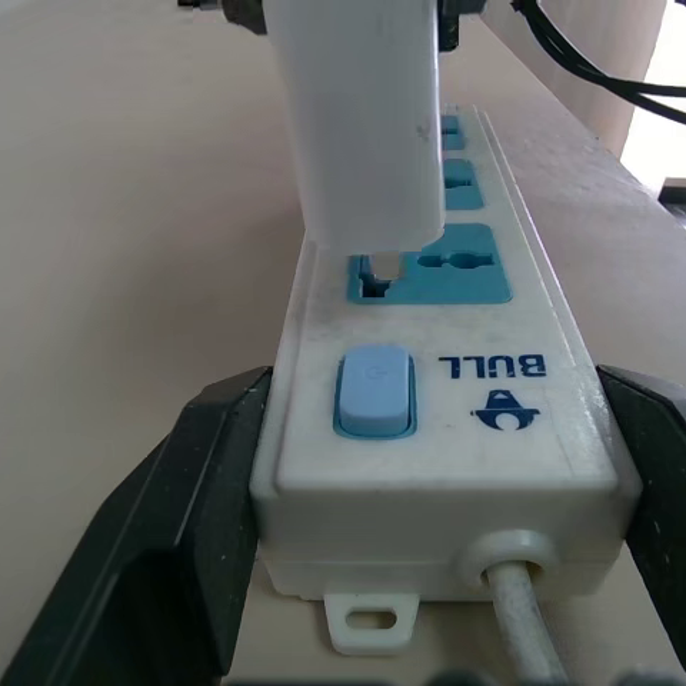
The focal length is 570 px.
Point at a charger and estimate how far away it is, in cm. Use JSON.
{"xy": [356, 123], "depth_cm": 7.6}
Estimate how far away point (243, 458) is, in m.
0.08
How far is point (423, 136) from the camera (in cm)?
7.8
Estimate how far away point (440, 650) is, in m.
0.10
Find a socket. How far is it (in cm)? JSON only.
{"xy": [430, 272], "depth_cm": 12.1}
